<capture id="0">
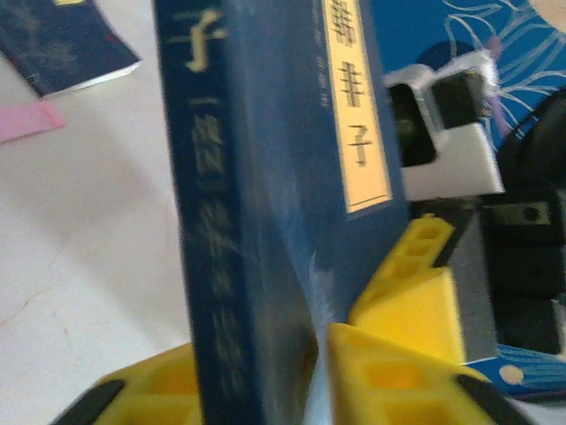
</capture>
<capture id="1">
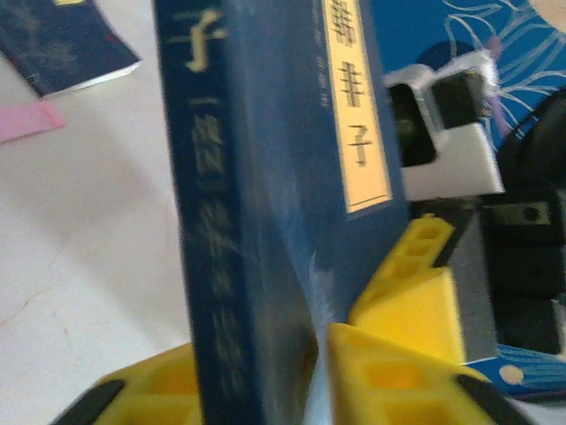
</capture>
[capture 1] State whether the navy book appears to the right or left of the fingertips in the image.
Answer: left
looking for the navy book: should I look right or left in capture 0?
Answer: left
